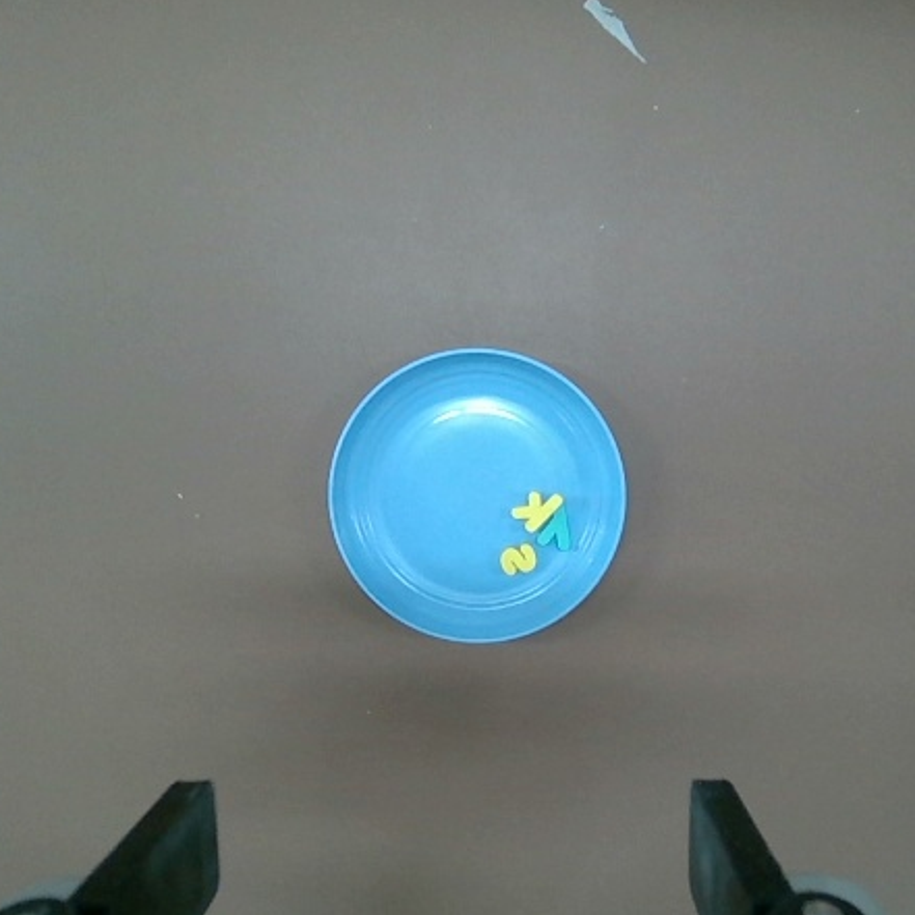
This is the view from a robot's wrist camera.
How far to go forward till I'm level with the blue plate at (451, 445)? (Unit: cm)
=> 39.1 cm
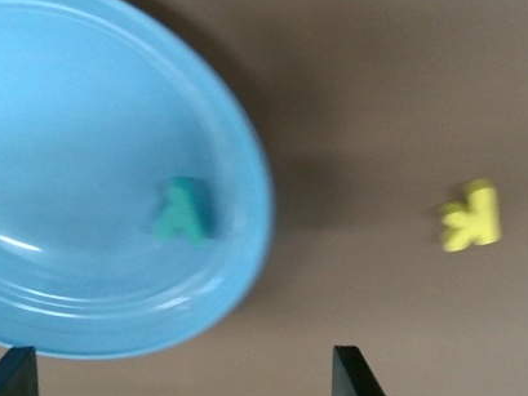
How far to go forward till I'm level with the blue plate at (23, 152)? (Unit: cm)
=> 5.8 cm
